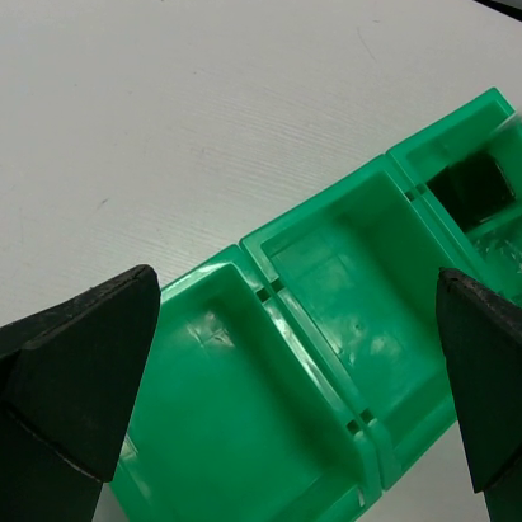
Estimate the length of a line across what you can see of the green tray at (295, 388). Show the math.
Actual size ≈ 17.6 cm
Opposite edges: (267, 225), (411, 464)
Apparent size = √((411 − 267)² + (464 − 225)²) = 279 px
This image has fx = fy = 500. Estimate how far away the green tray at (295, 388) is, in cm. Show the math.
Distance from the camera = focal length × actual size ÷ apparent size = 500 × 17.6 ÷ 279 = 31.5 cm
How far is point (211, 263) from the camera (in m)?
0.284
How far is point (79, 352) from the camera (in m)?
0.100
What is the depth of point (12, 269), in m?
0.327
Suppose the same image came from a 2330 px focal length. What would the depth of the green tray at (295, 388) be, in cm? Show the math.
Distance from the camera = focal length × actual size ÷ apparent size = 2330 × 17.6 ÷ 279 = 147.0 cm
